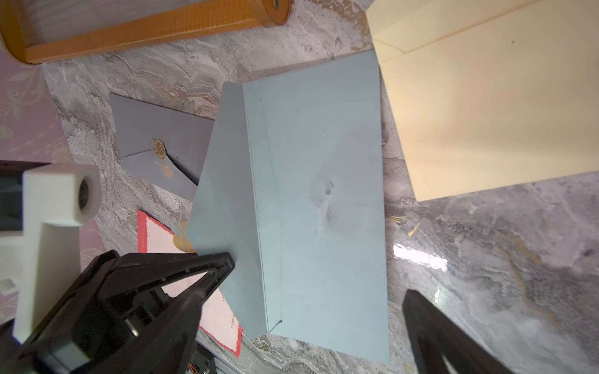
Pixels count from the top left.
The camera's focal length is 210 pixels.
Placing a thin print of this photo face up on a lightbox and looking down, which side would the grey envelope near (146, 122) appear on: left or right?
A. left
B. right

A

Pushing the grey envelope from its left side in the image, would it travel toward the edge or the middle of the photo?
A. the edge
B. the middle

B

